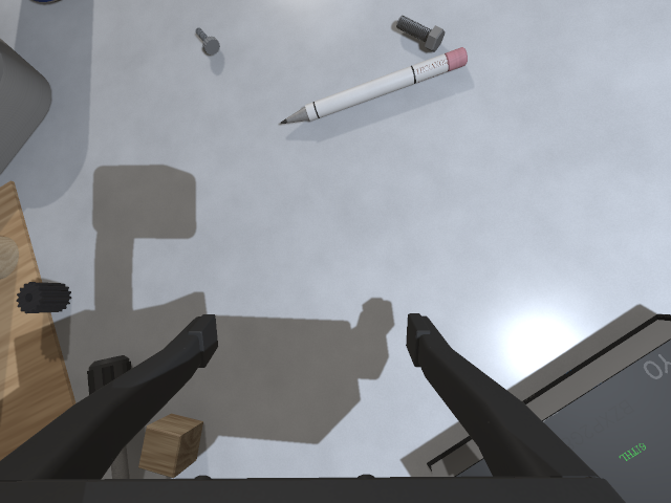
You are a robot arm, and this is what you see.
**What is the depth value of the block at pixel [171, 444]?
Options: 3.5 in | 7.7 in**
7.7 in

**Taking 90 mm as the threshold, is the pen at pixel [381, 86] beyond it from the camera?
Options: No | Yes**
Yes

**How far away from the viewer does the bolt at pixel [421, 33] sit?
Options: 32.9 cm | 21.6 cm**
21.6 cm

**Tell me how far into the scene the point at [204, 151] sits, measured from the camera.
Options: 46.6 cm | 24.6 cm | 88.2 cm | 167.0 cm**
24.6 cm

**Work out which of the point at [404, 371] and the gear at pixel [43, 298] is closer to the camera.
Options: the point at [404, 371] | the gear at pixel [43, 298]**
the point at [404, 371]

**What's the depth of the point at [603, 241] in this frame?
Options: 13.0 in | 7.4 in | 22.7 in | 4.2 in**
7.4 in

